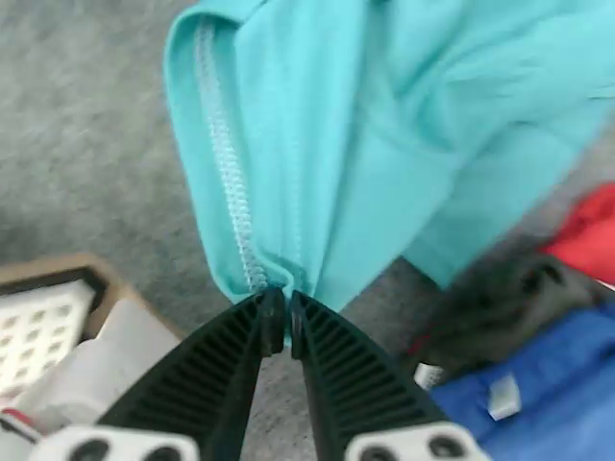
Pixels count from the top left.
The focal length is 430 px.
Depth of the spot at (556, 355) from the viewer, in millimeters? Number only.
184

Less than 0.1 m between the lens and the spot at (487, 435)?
no

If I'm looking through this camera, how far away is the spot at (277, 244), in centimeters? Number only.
16.7

